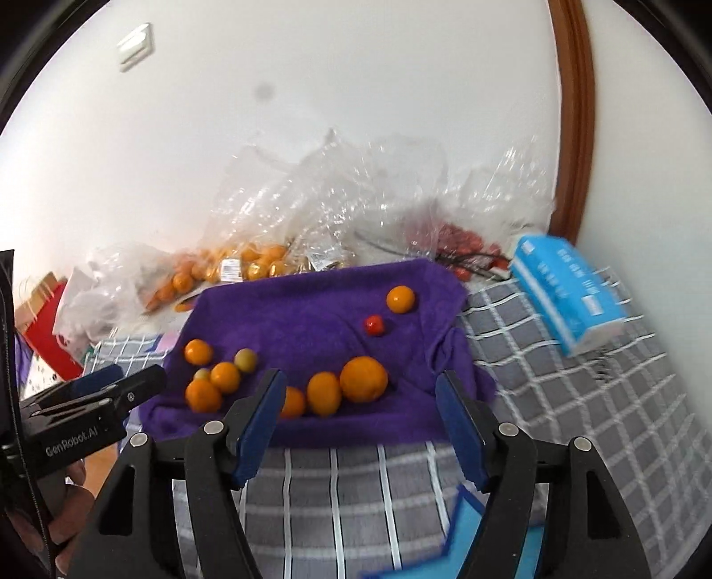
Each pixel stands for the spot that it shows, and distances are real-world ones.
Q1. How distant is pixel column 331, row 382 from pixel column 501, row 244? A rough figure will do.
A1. About 33 cm, straight-line.

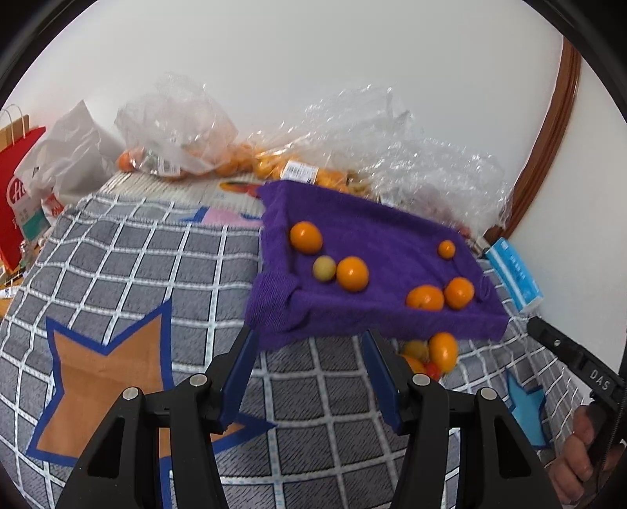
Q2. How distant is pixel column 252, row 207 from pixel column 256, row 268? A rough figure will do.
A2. About 12 cm, straight-line.

